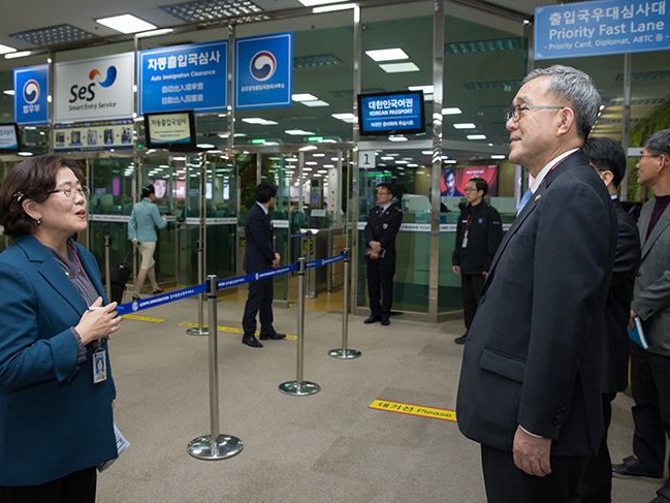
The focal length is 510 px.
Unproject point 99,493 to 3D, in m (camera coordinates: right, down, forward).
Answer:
(-1.26, 1.29, 2.68)

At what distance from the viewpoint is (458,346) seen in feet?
19.3

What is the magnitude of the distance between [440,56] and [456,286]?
3.17m

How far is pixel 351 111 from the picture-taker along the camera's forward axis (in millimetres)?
7566

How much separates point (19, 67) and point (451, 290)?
9.24m

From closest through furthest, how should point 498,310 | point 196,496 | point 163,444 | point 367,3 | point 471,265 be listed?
point 498,310 < point 196,496 < point 163,444 < point 471,265 < point 367,3

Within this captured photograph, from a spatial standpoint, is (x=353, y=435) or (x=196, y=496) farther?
(x=353, y=435)

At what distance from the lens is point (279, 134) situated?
7962 mm

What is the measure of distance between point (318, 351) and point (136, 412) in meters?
2.15

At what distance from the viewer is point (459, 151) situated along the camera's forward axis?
703cm

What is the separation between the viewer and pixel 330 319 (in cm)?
712

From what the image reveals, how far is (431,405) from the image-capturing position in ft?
13.2

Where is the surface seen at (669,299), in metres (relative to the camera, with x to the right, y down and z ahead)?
(1.73, 0.25, 2.66)

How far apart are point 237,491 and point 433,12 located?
6413mm

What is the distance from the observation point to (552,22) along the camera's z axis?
5.26 m

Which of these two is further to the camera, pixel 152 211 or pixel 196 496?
pixel 152 211

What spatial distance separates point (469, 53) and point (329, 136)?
7.49ft

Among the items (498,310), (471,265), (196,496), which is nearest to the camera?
(498,310)

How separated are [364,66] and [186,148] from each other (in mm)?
3091

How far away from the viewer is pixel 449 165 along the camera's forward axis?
6980mm

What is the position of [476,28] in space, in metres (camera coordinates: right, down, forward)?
(1.98, -3.13, 7.15)

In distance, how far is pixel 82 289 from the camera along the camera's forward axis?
1683 millimetres

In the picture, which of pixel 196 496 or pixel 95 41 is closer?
pixel 196 496
